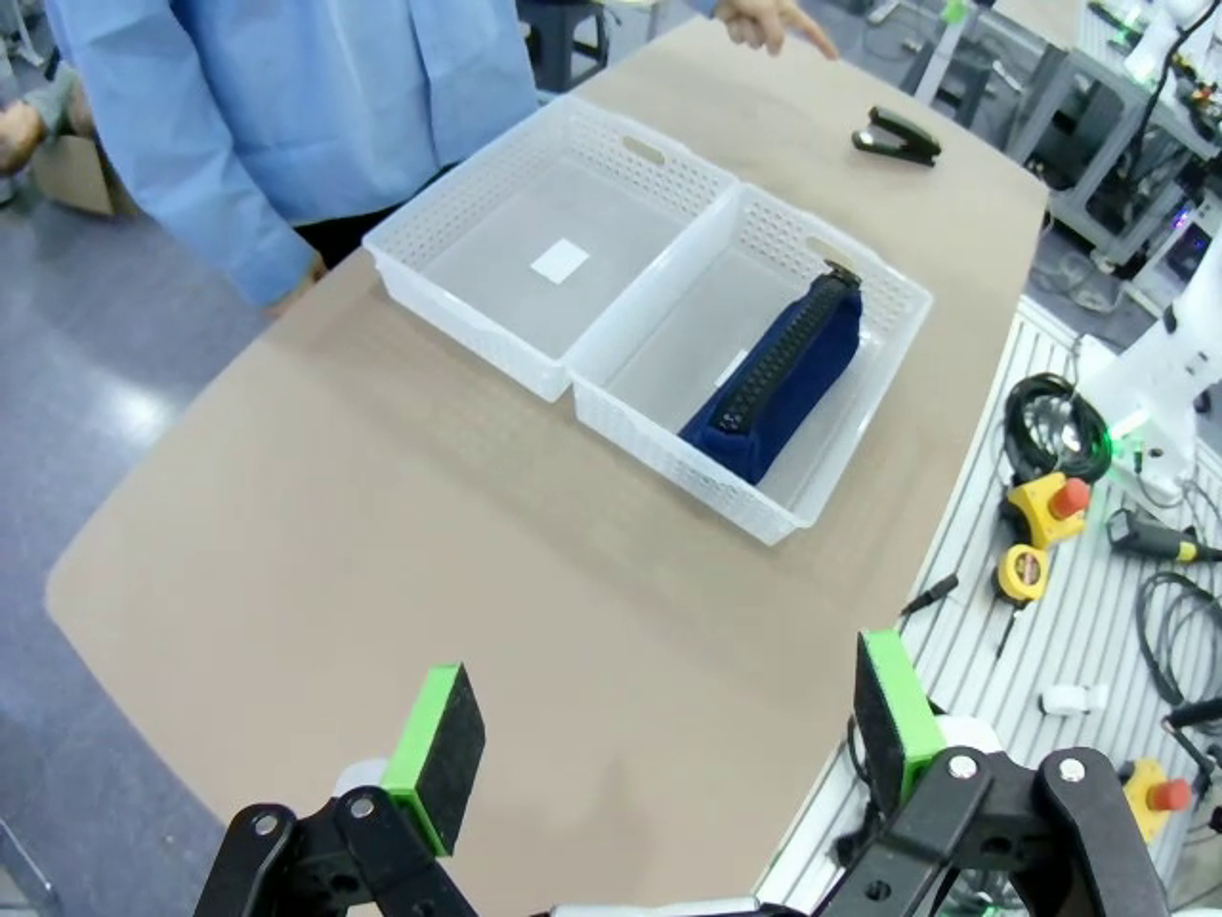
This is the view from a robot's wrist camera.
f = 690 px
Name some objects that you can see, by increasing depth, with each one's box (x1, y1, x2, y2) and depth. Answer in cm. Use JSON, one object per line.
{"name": "dark blue pencil case", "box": [680, 264, 863, 483], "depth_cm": 49.8}
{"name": "white plastic basket", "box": [365, 97, 735, 401], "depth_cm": 64.8}
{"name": "yellow tape measure", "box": [997, 544, 1050, 608], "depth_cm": 66.9}
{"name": "white plastic basket", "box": [571, 185, 932, 544], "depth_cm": 67.3}
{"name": "coiled black cable", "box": [1134, 571, 1222, 736], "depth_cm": 70.9}
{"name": "coiled black cable", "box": [1002, 373, 1111, 483], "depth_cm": 79.1}
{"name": "black stapler", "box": [852, 107, 941, 166], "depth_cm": 81.4}
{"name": "cardboard box", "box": [31, 136, 139, 216], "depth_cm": 154.5}

